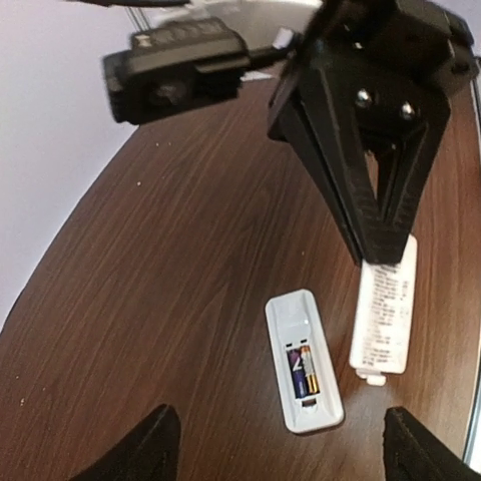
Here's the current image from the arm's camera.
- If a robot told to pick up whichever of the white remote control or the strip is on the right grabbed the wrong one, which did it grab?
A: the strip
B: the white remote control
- B
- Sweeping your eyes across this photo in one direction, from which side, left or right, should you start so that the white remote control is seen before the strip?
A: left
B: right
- A
